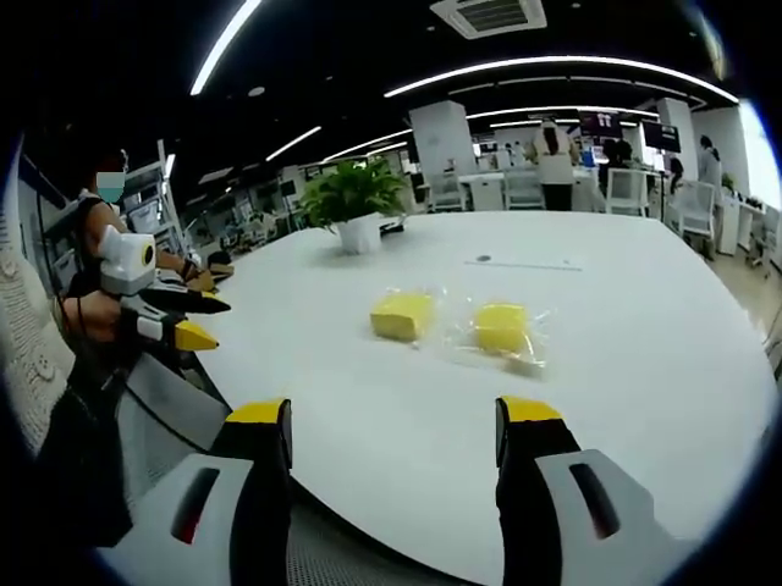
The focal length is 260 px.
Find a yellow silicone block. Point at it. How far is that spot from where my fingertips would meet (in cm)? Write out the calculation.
Where the fingertips would meet: at (414, 394), depth: about 12.8 cm
Yellow silicone block: at (400, 316), depth: about 40.1 cm
Forward = object depth - fingertip depth = 40.1 - 12.8 = 27.3 cm
Right of the fingertips: about 0.0 cm
Down from the fingertips: about -1.2 cm
Straight-line distance = sqrt(forward^2 + right^2 + down^2) = sqrt(27.3^2 + 0.0^2 + (-1.2)^2) = 27.3 cm
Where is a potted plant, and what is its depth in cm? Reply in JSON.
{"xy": [346, 200], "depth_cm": 77.7}
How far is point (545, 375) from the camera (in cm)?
26.3
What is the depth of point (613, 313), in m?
0.31
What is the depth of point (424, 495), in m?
0.18
